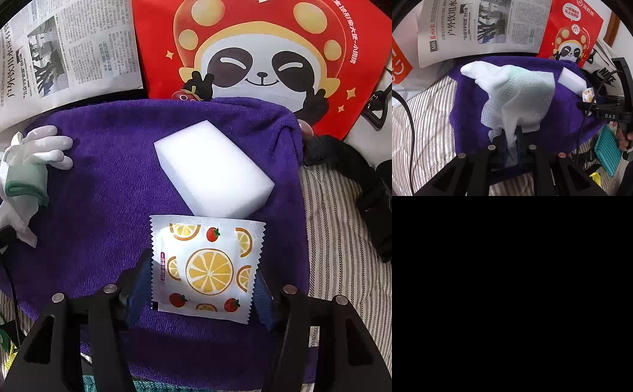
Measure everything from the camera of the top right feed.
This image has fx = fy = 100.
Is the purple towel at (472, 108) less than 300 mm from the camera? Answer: yep
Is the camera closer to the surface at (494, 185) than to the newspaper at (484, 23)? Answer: yep
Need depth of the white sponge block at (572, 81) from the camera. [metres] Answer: About 0.204 m.
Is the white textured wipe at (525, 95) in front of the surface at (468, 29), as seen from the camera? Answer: yep
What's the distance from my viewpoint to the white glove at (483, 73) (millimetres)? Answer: Roughly 121 mm.
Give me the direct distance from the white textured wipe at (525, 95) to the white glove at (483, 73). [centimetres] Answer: About 6.3 cm.
